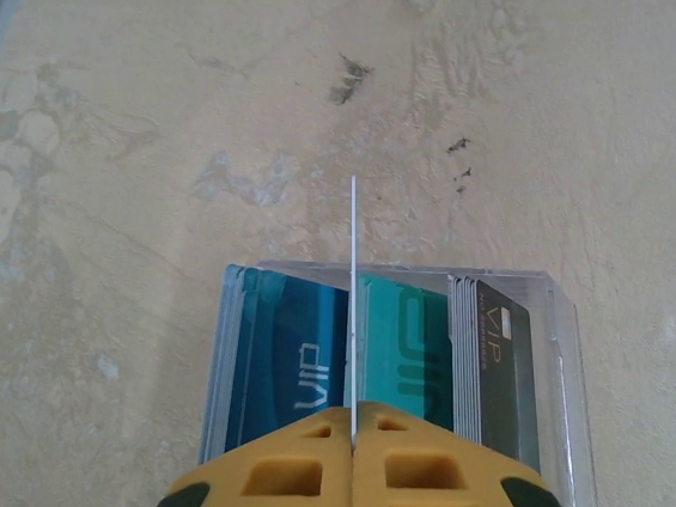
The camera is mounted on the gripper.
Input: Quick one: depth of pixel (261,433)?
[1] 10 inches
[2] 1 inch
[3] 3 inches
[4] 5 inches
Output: [4]
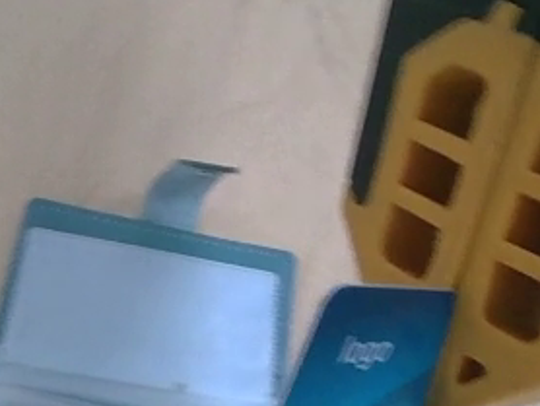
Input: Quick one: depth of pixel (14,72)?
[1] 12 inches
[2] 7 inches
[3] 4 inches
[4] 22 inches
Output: [1]
